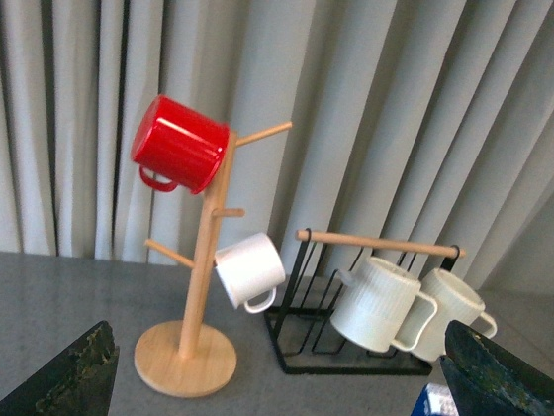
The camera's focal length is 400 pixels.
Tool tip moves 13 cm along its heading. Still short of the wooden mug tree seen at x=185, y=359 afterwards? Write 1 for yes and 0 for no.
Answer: 1
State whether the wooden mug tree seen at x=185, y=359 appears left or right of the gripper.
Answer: Going by the photo, left.
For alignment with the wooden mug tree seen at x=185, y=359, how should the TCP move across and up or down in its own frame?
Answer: The gripper should go 7.2 cm left and 29.6 cm down.
